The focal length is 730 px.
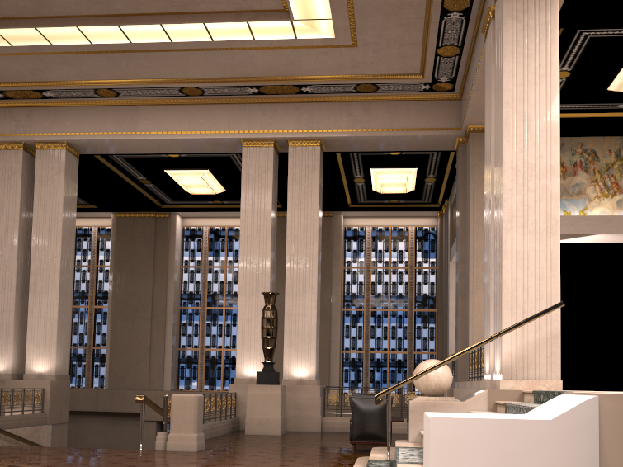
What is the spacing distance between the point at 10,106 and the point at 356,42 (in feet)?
27.2

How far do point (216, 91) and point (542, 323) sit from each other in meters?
9.82

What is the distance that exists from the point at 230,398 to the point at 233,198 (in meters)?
8.84

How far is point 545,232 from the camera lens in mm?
8982

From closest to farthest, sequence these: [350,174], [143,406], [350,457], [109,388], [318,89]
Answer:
[350,457], [143,406], [318,89], [350,174], [109,388]

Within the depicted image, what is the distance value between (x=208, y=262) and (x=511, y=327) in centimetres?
1651

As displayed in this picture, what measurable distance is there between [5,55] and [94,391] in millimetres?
11112

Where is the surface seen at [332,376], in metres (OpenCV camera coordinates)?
(0.63, 4.37, 21.90)

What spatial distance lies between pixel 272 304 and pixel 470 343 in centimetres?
404

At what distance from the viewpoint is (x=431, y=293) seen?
74.4ft

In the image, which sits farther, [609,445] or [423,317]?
[423,317]

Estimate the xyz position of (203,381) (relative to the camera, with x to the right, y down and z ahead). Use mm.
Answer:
(-3457, 4708, 22860)

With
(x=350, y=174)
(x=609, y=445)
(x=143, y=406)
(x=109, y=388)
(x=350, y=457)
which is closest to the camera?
(x=609, y=445)

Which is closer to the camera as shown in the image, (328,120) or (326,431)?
(326,431)

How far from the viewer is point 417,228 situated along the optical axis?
23151 millimetres

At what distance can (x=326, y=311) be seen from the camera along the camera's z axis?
22.3 m

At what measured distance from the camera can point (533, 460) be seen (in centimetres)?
389

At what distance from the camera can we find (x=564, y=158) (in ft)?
51.6

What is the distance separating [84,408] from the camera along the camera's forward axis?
72.9 feet

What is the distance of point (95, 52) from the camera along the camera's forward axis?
14735 mm

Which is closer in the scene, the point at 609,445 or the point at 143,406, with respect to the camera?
the point at 609,445

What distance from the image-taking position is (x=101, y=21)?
44.8 ft

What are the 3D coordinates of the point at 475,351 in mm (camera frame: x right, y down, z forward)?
(3016, 2147, 13145)
